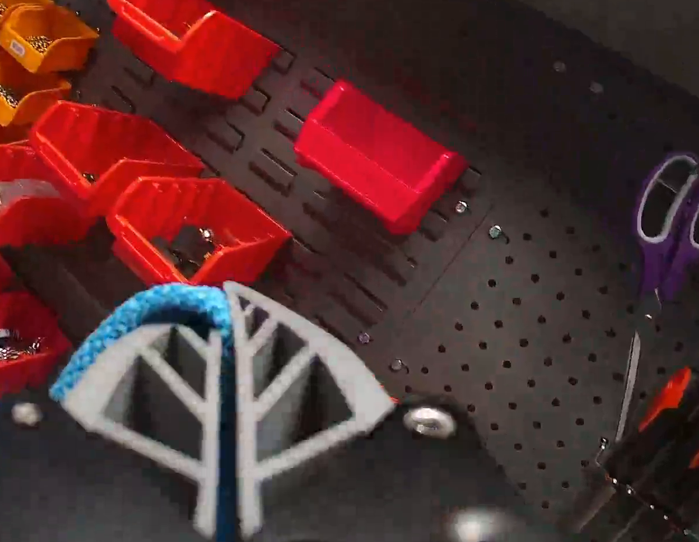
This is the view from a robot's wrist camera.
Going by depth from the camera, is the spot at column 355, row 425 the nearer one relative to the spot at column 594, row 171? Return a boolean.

true

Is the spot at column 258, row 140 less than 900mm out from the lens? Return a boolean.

true

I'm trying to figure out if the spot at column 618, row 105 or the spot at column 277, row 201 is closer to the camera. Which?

It's the spot at column 618, row 105.

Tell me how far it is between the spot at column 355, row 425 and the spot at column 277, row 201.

Just about 511mm.

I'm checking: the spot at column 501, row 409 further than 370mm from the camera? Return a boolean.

true

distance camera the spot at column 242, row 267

About 512mm.

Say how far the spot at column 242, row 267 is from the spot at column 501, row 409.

Estimated: 258mm.

